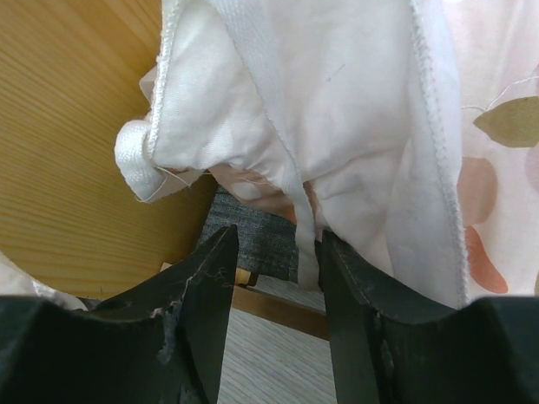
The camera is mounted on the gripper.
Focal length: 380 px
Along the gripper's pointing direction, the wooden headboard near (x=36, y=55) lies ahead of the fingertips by 0.5 in.
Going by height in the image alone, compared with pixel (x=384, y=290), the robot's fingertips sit higher.
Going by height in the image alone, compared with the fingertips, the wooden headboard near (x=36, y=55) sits higher.
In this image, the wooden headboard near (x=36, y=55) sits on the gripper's left.
